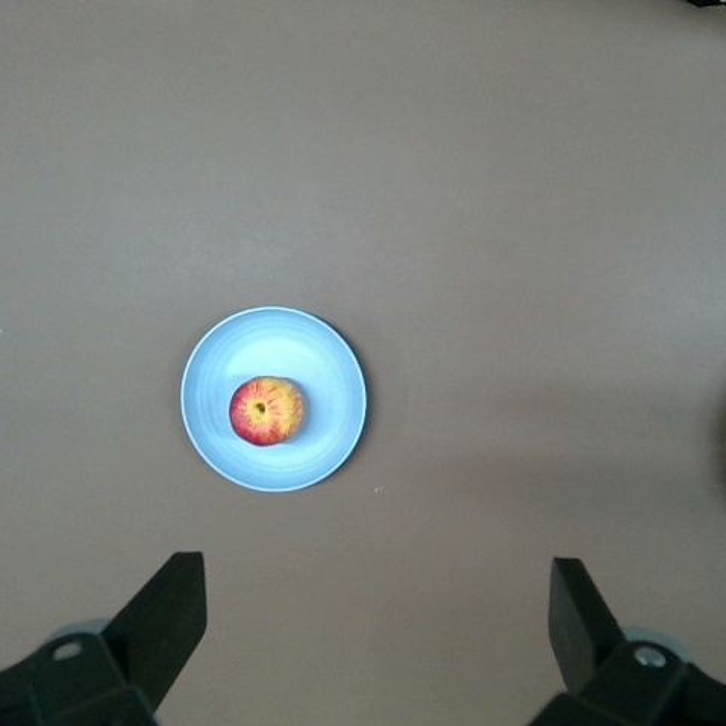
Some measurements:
depth from camera for the apple
1. 37.7 cm
2. 59.2 cm
Answer: 2
Teleop here, how wide is the apple so I can set the jaws?
1. 1.9 cm
2. 7.6 cm
3. 3.8 cm
4. 0.9 cm
Answer: 2
What depth would a depth sensor at the camera report for the blue plate?
1. 122.1 cm
2. 17.8 cm
3. 33.9 cm
4. 64.3 cm
Answer: 4
Using depth, how far is the blue plate at (332, 372) from the apple at (269, 411)?
1. 8.6 cm
2. 2.4 cm
3. 4.6 cm
Answer: 1
